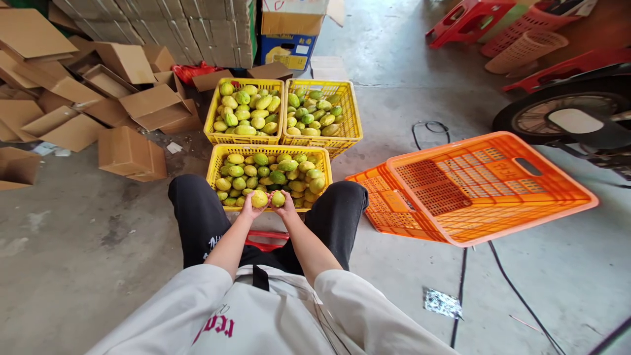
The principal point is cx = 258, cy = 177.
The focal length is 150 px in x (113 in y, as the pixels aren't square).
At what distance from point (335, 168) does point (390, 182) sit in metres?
0.318

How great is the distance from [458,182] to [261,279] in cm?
128.3

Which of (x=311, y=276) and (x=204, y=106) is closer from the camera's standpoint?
(x=311, y=276)

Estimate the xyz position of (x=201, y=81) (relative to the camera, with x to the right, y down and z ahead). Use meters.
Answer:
(-0.356, -0.800, 0.961)

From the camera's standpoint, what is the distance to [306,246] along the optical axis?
1.104 ft

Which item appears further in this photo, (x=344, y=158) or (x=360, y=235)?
(x=344, y=158)

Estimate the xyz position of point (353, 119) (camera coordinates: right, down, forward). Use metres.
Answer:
(0.448, -0.364, 0.718)

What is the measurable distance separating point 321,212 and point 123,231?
3.339ft

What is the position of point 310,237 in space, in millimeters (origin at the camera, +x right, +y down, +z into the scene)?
(122, 182, 357)

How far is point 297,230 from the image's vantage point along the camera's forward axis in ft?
1.272

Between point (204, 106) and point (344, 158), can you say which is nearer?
point (344, 158)

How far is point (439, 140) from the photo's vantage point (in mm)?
974

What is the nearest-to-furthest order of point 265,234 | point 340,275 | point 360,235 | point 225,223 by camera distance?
point 340,275 < point 225,223 < point 265,234 < point 360,235

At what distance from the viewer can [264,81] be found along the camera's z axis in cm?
80.3

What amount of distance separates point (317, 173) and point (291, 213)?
0.247 m

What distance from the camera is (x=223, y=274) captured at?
0.921ft

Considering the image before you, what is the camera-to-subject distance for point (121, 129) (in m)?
0.716

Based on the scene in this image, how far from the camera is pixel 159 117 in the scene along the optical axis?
0.862m

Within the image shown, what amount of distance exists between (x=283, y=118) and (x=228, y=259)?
722 millimetres

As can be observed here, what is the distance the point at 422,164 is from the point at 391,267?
30.03 inches

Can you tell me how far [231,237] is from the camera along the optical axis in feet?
1.254

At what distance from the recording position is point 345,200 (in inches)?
15.67

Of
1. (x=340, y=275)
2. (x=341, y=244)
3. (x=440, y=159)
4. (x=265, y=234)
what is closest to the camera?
(x=340, y=275)
